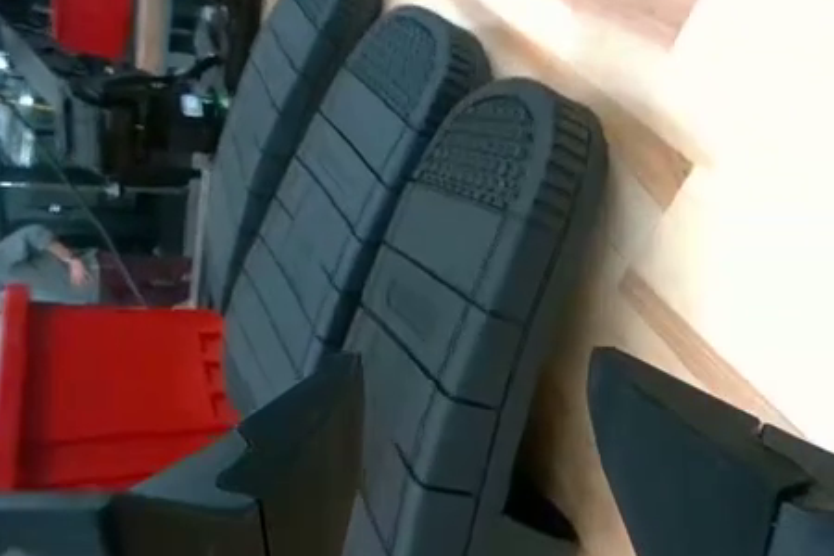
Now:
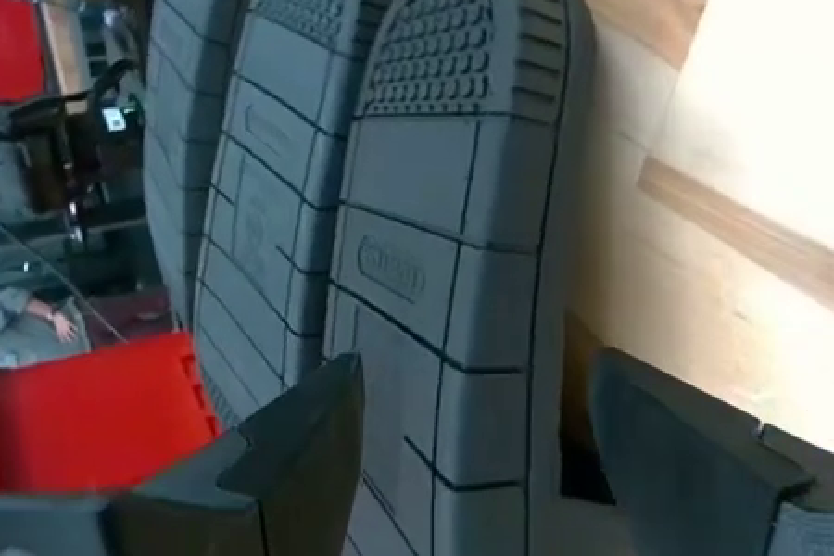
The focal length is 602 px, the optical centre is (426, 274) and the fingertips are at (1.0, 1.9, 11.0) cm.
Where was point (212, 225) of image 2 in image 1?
[268, 229]
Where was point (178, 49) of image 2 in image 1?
[274, 75]
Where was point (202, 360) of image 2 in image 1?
[228, 342]
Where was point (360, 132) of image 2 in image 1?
[411, 192]
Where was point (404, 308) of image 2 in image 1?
[415, 341]
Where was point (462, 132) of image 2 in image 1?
[490, 219]
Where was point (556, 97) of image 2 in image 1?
[565, 214]
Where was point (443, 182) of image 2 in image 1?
[467, 253]
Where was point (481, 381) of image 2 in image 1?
[462, 409]
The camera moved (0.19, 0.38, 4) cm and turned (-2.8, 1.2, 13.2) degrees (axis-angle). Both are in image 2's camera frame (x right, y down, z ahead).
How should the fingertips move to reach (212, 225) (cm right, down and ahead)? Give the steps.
In image 1: (268, 229)
Lens distortion: small
With the camera's turn undone = (268, 229) rotated by (2.8, -1.2, -13.2) degrees = (244, 238)
Shift in x = 244 - 212 = 32 px
Pixels from centre = 244 - 426 = -182 px
Depth = (focal length * move right - pixels from centre * move ahead) / shift = (602 * 0.19 - (-182) * 4) / 32 = (114.38 - (-728)) / 32 = 842.38 / 32 = 26.3 cm
Right of the camera = (x - centre x) * depth / focal length = (212 - 426) * 26.3 / 602 = -9.3 cm
Down from the camera = (y - centre y) * depth / focal length = (225 - 274) * 26.3 / 602 = -2.1 cm
From the fingertips = (right, down, depth) - fingertips = (-9.3, -2.1, 26.3) - (1.0, 1.9, 11.0) = (-10.3, -4.0, 15.3) cm
Between the fingers? no
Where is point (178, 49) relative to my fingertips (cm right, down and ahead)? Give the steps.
In image 1: (274, 75)
Lens distortion: small
With the camera's turn undone = (274, 75) rotated by (2.8, -1.2, -13.2) degrees = (212, 83)
Shift in x = 212 - 178 = 34 px
Pixels from centre = 212 - 426 = -214 px
Depth = (focal length * move right - pixels from centre * move ahead) / shift = (602 * 0.19 - (-214) * 4) / 34 = (114.38 - (-856)) / 34 = 970.38 / 34 = 28.5 cm
Right of the camera ≈ -11.8 cm
Down from the camera ≈ -10.8 cm
From the fingertips = (right, down, depth) - fingertips = (-11.8, -10.8, 28.5) - (1.0, 1.9, 11.0) = (-12.8, -12.7, 17.5) cm
Between the fingers? no
